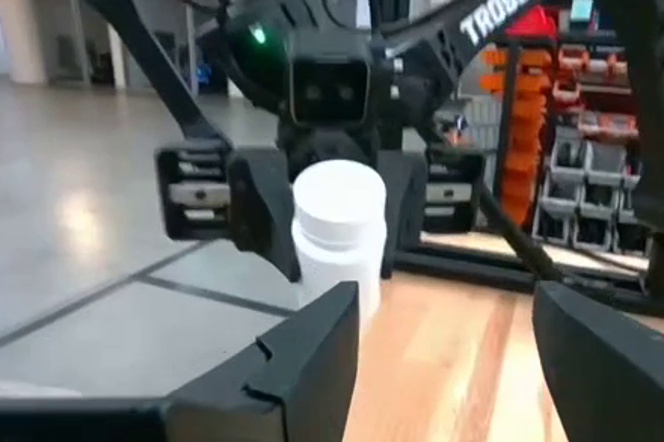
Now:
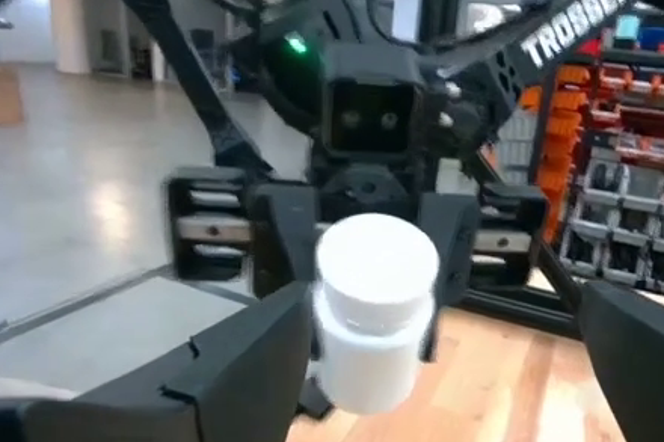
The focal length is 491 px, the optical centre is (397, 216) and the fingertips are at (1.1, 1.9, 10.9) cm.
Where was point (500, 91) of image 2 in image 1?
[443, 66]
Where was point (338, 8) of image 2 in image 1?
[294, 0]
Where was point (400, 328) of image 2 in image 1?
[360, 244]
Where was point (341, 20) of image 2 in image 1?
[297, 10]
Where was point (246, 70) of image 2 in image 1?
[217, 59]
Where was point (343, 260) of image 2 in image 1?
[313, 192]
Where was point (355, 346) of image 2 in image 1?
[324, 263]
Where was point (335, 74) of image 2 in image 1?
[296, 55]
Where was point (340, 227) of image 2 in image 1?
[310, 170]
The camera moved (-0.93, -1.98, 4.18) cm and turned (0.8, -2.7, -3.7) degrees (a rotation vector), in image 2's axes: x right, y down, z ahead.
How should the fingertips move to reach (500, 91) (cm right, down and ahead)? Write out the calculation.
In image 1: (443, 66)
Lens distortion: small
Corrected for the turn = (443, 66) rotated by (-0.8, 2.7, 3.7) degrees = (476, 77)
Parallax in x = 476 - 500 = -24 px
Pixels from centre = 476 - 397 = 79 px
Depth = (focal length * move right - pixels from centre * move ahead) / parallax = (491 * (-0.93) - 79 * 4.18) / (-24) = (-456.63 - 330.22) / (-24) = -786.85 / (-24) = 32.8 cm
Right of the camera = (x - centre x) * depth / focal length = (500 - 397) * 32.8 / 491 = 6.9 cm
Down from the camera = (y - centre y) * depth / focal length = (91 - 216) * 32.8 / 491 = -8.4 cm
From the fingertips = (right, down, depth) - fingertips = (6.9, -8.4, 32.8) - (1.1, 1.9, 10.9) = (5.8, -10.3, 21.9) cm
Would closing now pinch that exact spot? no
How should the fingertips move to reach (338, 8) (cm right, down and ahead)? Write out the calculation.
In image 1: (294, 0)
Lens distortion: small
Corrected for the turn = (294, 0) rotated by (-0.8, 2.7, 3.7) degrees = (332, 4)
Parallax in x = 332 - 338 = -6 px, too small to triangulate
Estimated depth ~ 28.4 cm
Right of the camera = (x - centre x) * depth / focal length = (338 - 397) * 28.4 / 491 = -3.4 cm
Down from the camera = (y - centre y) * depth / focal length = (8 - 216) * 28.4 / 491 = -12.0 cm
From the fingertips = (right, down, depth) - fingertips = (-3.4, -12.0, 28.4) - (1.1, 1.9, 10.9) = (-4.5, -13.9, 17.5) cm
Would closing now pinch that exact spot? no
